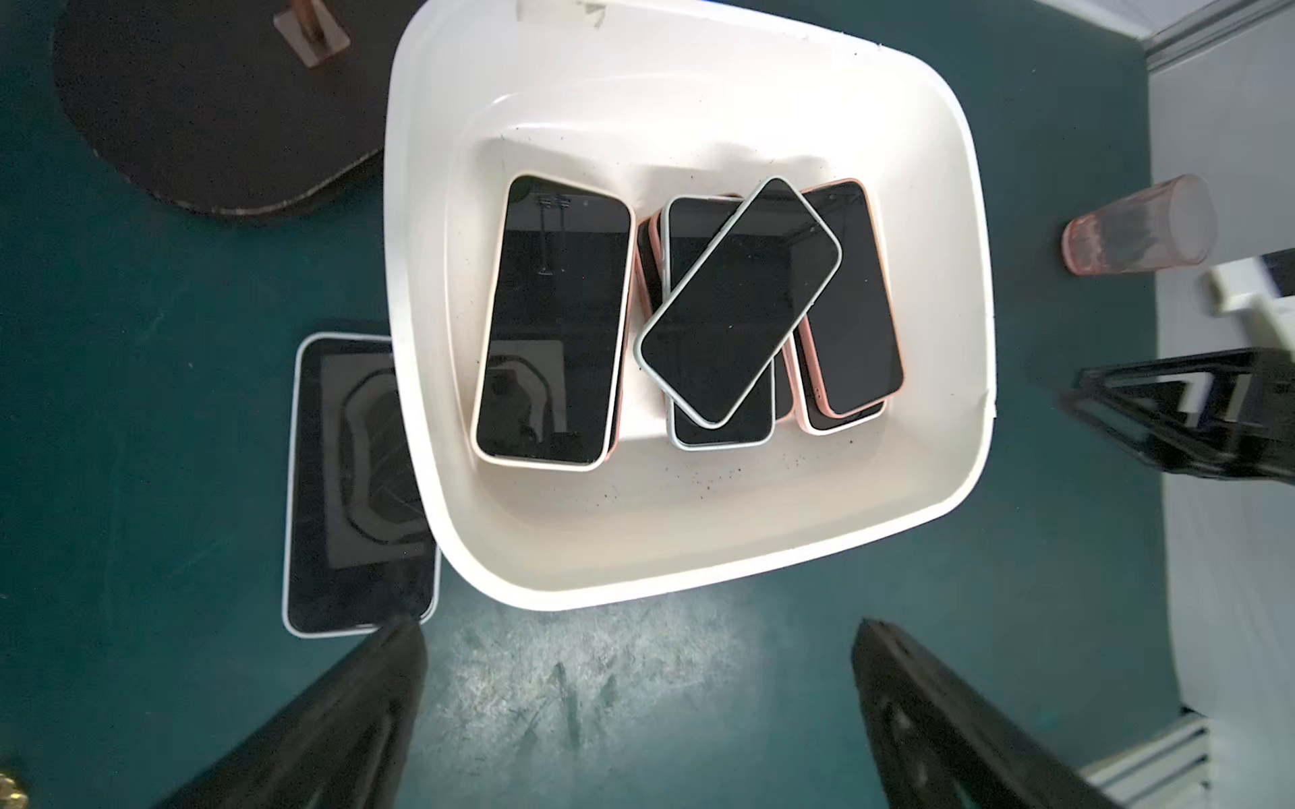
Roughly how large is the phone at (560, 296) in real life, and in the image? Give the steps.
True size ≈ 14.8 cm
Opposite edges: (536, 467), (577, 186)
Size in the image = √((577 − 536)² + (467 − 186)²) = 284 px
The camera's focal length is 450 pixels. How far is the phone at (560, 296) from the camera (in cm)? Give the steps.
Depth = focal length × true size ÷ size in the image = 450 × 14.8 ÷ 284 = 23.5 cm
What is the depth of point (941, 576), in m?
0.393
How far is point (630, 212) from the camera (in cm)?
26.3
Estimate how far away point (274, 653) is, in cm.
23.8
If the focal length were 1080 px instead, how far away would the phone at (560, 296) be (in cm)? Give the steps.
Depth = focal length × true size ÷ size in the image = 1080 × 14.8 ÷ 284 = 56.3 cm
